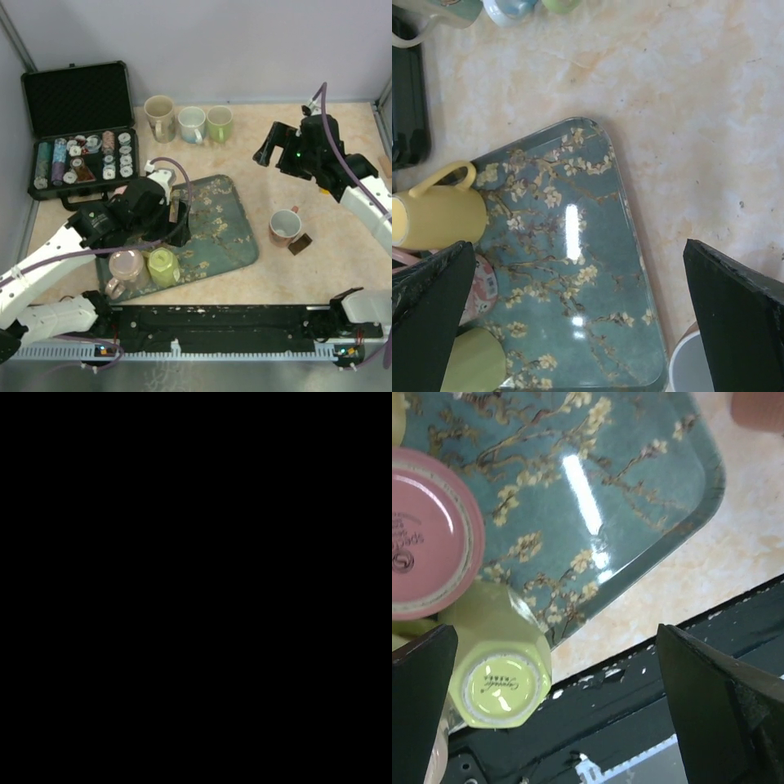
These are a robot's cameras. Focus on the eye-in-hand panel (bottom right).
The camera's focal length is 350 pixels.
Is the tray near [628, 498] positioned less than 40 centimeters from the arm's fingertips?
Yep

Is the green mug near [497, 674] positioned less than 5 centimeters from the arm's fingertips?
Nope

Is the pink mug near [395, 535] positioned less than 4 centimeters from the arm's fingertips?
Nope

